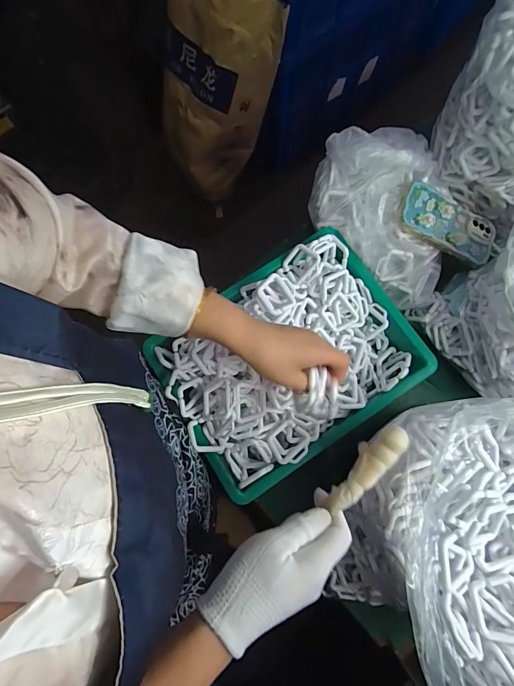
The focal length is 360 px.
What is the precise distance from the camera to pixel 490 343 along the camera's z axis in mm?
475

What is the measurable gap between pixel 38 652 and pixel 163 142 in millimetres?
1559

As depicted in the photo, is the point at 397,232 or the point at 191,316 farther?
the point at 397,232

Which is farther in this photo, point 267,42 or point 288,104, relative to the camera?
point 288,104

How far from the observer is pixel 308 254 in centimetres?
52.8

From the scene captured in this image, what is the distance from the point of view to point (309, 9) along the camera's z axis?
1.031m

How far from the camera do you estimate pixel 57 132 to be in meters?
1.375

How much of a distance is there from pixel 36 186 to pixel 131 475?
232 mm

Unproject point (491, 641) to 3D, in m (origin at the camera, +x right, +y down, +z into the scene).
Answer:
(0.211, 0.268, 0.326)

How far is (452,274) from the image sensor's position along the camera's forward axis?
1.944 feet

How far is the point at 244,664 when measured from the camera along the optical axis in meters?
1.105

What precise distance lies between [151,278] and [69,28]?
1.675 metres

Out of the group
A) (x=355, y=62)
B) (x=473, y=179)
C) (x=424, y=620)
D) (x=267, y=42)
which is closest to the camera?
(x=424, y=620)

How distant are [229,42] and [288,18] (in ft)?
0.572

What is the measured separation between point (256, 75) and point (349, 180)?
76.3 cm

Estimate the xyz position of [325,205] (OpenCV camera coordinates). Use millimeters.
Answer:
(108, -217, 571)

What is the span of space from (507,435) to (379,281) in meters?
0.270

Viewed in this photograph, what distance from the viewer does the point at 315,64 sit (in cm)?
122.8

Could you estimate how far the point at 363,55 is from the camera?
1330mm

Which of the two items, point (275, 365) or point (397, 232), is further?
point (397, 232)

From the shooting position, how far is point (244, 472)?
0.511 metres

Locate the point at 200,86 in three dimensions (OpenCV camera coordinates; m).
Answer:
(-0.171, -0.780, 1.106)

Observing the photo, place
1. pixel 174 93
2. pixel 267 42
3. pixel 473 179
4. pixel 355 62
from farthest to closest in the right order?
pixel 355 62 → pixel 174 93 → pixel 267 42 → pixel 473 179
